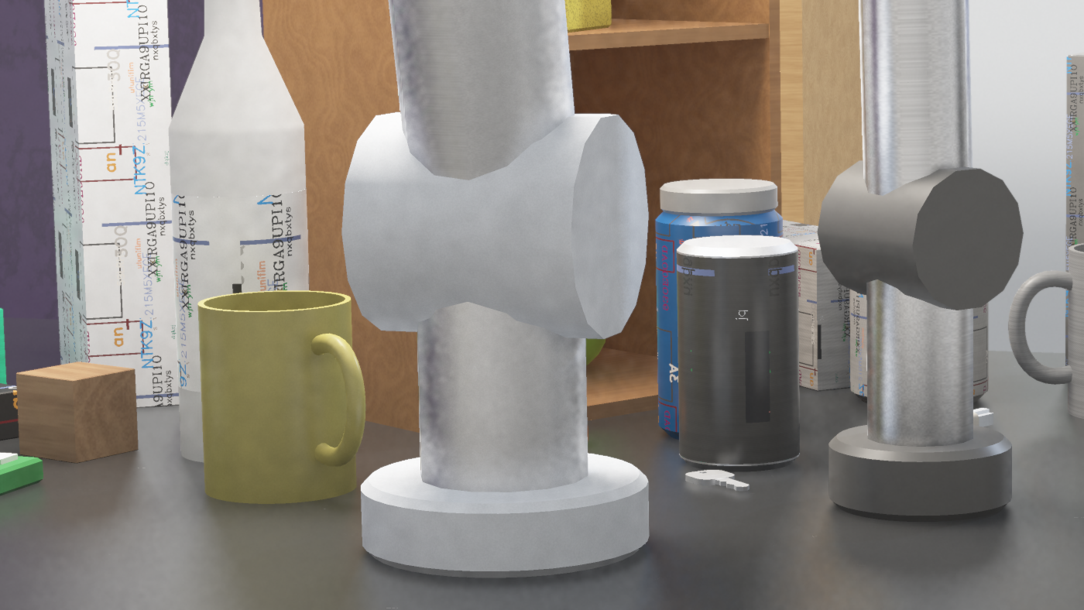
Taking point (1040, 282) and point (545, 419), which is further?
point (1040, 282)

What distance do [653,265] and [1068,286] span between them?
0.308m

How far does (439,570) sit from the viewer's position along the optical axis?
1.331 meters

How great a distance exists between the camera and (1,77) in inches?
223.37

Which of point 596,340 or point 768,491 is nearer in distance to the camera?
point 768,491

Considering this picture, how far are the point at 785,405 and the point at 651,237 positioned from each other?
0.350 m

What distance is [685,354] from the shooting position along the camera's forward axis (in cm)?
156.4

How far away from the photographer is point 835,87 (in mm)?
3131

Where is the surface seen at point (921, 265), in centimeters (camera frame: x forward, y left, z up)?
(140.2, -18.4, 1.9)

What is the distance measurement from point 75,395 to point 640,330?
1.442 feet

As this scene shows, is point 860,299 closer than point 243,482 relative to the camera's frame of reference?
No

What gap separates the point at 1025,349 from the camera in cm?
169.8

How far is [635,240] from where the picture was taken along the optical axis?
138.1 cm

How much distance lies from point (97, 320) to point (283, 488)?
326 mm

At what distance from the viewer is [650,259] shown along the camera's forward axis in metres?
1.893

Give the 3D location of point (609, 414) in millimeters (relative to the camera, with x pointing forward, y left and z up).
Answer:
(1731, -41, -66)

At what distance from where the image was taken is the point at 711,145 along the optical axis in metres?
1.834

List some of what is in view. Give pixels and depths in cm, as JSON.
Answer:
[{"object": "mug", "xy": [279, 396], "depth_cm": 149.4}, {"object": "key", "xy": [715, 479], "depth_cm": 152.5}]
